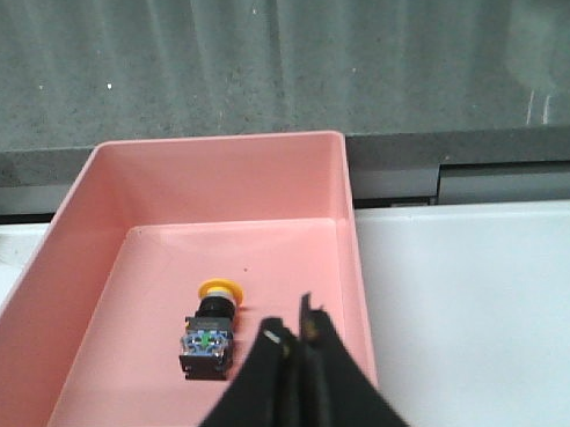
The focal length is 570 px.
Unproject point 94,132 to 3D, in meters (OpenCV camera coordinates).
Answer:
(-0.197, -0.084, 0.591)

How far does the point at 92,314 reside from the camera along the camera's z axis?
19.74 inches

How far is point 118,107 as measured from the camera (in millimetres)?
639

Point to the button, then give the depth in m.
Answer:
(211, 331), 0.438 m

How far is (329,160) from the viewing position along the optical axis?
0.553 meters

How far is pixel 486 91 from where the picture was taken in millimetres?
612

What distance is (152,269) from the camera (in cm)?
54.6

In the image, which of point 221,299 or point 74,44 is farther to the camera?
point 74,44

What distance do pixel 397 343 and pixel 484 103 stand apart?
0.278m

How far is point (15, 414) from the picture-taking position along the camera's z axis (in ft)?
1.235

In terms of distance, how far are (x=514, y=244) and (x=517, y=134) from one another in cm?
10.5

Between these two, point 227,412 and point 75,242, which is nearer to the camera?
point 227,412

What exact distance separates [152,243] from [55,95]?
0.238 m

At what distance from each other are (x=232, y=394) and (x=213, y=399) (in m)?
0.361

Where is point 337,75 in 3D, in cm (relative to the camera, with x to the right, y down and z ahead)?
(6.3, -16.4, 67.5)

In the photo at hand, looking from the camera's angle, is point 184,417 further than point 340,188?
No

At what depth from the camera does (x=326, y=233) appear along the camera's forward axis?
572 mm

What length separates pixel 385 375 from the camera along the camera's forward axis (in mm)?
436
